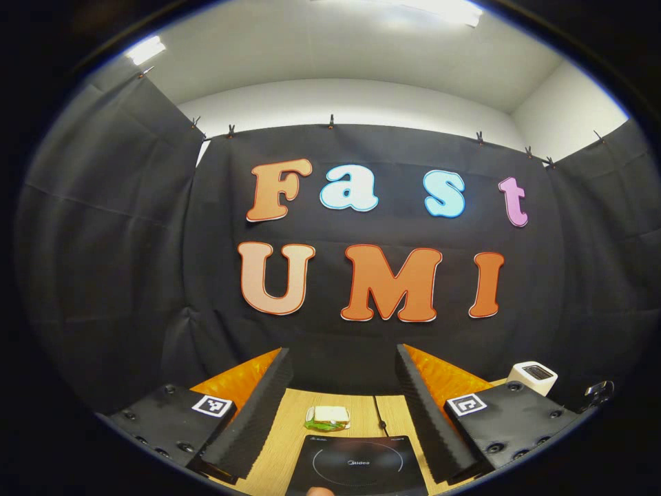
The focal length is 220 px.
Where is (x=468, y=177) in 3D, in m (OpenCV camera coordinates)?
(0.570, -0.336, 0.740)

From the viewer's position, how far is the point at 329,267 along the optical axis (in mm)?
753

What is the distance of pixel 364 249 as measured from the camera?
2.402 feet

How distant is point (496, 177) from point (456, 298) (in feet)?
2.101

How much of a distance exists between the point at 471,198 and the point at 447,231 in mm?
205

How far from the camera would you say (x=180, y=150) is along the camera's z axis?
803 millimetres

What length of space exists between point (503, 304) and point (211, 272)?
1232mm

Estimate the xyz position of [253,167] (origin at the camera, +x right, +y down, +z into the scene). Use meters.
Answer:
(-0.341, -0.399, 0.866)

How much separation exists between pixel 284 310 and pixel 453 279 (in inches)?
24.79

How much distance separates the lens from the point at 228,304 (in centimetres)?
79.5

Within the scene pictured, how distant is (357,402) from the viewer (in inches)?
24.74

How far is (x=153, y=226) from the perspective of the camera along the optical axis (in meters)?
0.659

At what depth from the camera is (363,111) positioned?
107.3 centimetres

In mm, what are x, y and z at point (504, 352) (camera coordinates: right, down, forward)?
(785, 537, 650)

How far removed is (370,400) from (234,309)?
67.3cm

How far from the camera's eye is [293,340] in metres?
0.738

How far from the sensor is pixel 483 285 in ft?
2.271

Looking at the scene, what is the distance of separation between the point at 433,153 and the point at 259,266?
876 millimetres
